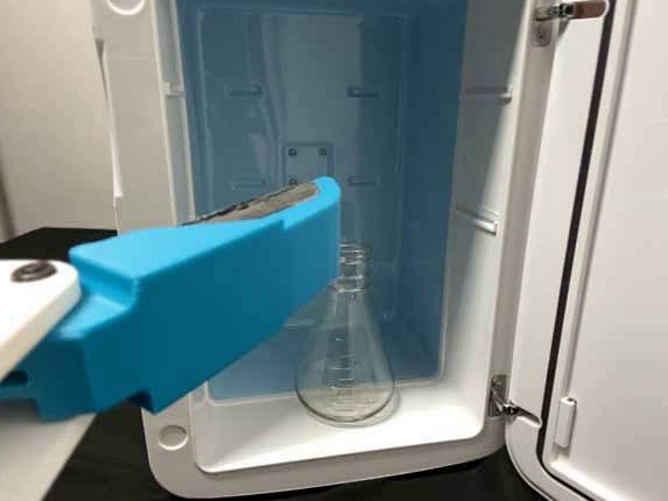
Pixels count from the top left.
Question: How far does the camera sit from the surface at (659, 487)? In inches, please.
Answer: 11.2 in.

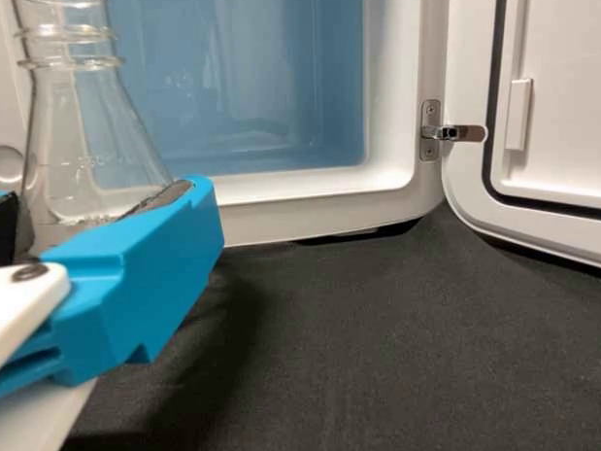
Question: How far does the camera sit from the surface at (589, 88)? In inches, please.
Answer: 7.3 in.

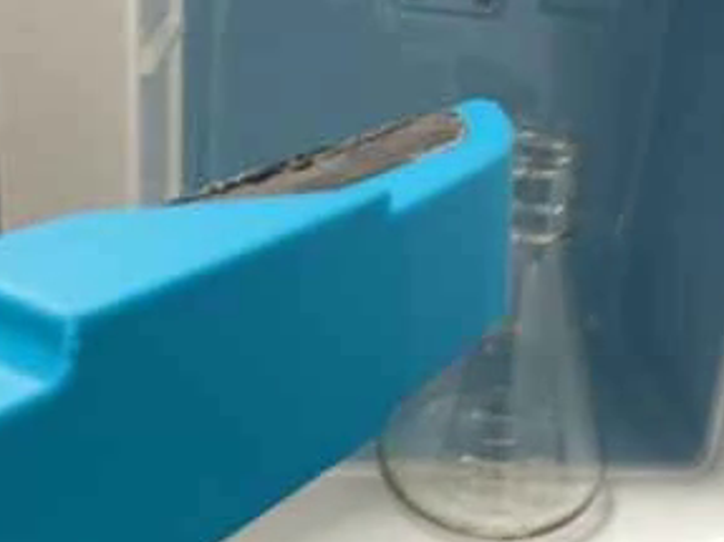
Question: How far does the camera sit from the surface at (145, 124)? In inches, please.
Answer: 11.6 in.

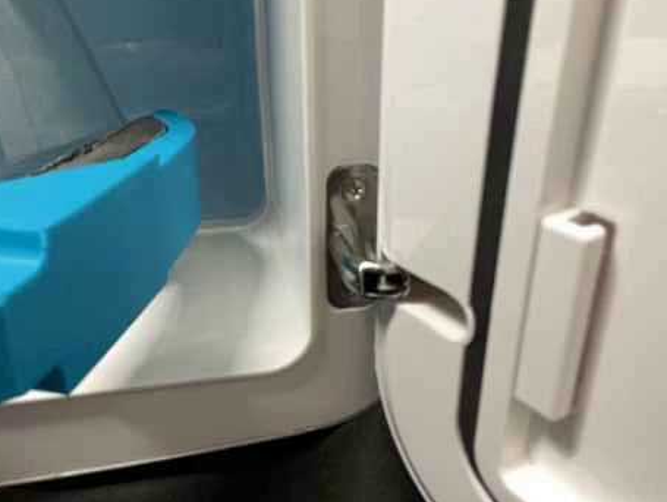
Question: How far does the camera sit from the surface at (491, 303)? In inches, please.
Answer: 4.3 in.

